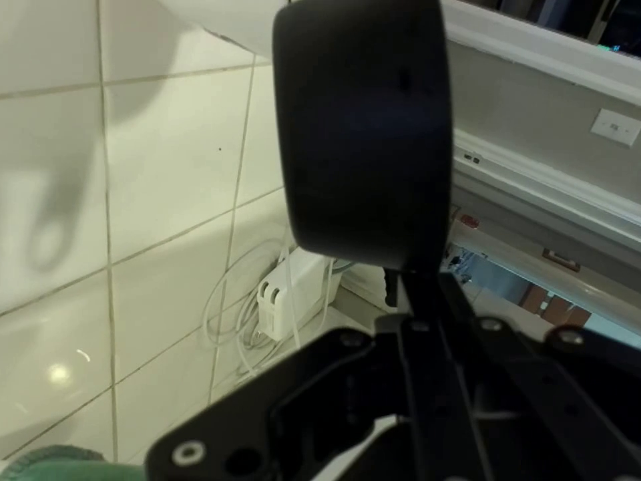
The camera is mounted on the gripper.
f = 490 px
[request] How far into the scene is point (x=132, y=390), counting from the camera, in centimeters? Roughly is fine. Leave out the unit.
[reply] 41
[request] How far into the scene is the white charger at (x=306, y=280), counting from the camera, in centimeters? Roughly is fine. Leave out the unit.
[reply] 52
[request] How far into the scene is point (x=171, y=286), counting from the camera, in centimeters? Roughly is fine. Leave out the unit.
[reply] 39
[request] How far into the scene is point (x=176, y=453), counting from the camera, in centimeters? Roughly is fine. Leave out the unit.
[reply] 9
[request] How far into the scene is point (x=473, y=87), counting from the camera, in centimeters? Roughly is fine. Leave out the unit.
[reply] 144
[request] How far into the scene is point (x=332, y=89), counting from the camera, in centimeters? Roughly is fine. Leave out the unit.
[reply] 12
